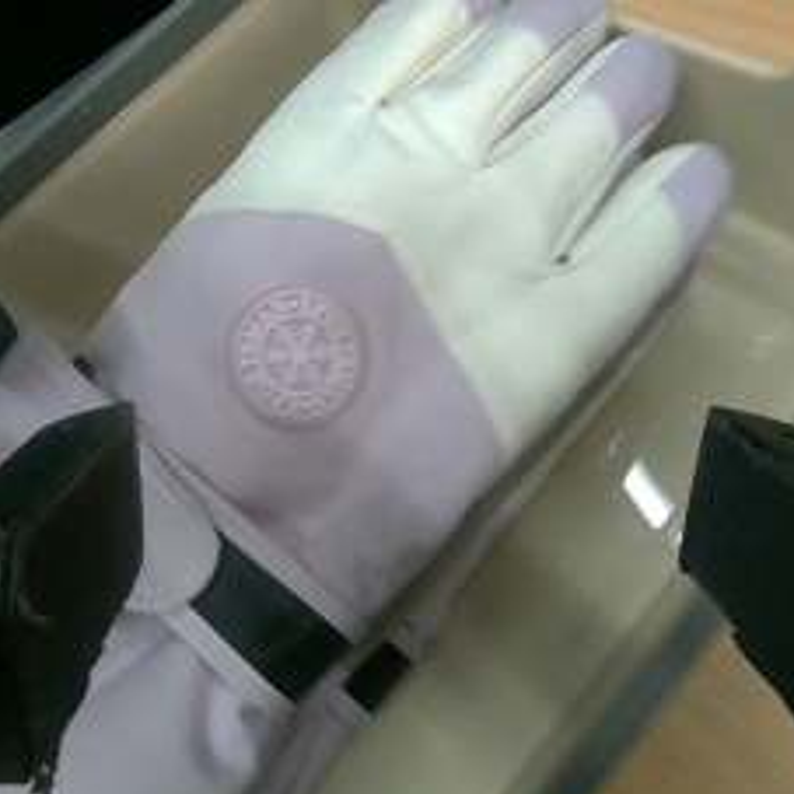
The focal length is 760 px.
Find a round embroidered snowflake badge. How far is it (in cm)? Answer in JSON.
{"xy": [295, 341], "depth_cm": 16.0}
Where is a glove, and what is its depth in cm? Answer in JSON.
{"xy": [424, 264], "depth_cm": 16.6}
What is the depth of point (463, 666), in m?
0.197
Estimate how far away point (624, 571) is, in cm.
19.8
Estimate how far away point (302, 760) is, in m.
0.151
